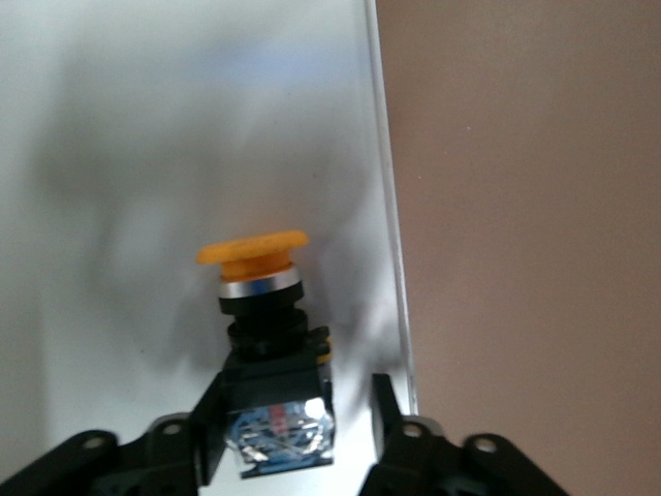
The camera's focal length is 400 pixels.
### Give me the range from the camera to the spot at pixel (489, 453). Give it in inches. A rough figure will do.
4 inches

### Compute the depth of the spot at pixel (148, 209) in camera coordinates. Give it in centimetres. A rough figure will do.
16 centimetres

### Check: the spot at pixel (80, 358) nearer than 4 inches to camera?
No

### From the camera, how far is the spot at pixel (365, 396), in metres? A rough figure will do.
0.17 metres

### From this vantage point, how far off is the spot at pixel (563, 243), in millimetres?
338 millimetres

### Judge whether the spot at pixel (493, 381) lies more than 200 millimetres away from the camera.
Yes

